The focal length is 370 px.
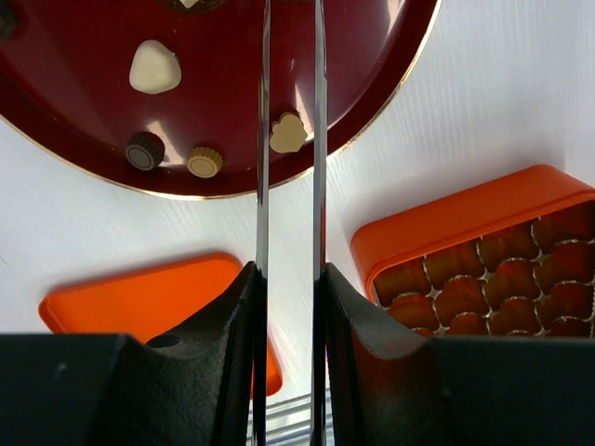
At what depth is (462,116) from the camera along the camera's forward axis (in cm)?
27.1

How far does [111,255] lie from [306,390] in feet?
0.836

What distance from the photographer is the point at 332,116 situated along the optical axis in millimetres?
260

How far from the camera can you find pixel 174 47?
0.233 meters

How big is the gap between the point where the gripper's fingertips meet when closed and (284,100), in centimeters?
14.8

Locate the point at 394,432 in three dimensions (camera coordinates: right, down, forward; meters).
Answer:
(0.014, 0.030, 0.052)

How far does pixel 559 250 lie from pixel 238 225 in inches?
10.11

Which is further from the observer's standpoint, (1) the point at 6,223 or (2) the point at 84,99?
(1) the point at 6,223

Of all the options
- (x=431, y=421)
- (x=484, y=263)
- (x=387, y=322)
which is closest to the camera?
(x=431, y=421)

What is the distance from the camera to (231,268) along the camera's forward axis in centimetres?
32.0

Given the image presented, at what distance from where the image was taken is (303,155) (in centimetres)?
26.2

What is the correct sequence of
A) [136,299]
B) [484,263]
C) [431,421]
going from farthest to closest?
[136,299] > [484,263] > [431,421]

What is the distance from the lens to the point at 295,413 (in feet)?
1.411

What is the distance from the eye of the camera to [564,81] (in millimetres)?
264

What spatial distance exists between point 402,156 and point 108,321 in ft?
0.992

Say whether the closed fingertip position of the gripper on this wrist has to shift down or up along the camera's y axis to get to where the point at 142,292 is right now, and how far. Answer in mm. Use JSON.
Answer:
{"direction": "down", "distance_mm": 42}

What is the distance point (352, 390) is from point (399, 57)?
0.736ft

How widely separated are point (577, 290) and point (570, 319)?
0.033 metres

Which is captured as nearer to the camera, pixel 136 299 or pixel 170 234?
pixel 170 234

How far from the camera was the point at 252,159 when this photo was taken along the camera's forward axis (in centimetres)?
27.2

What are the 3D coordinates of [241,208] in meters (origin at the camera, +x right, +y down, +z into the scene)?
(-0.046, -0.013, 0.295)

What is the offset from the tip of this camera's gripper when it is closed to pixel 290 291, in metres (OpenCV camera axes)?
(-0.004, 0.043, 0.191)

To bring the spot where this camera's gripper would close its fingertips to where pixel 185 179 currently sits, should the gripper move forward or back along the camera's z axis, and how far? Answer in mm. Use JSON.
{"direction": "forward", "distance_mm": 116}

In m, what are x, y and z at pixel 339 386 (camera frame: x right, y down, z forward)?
(0.010, 0.038, 0.087)

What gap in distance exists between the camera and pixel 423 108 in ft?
0.873

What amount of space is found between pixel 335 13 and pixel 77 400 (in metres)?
0.251

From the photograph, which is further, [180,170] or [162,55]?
[180,170]
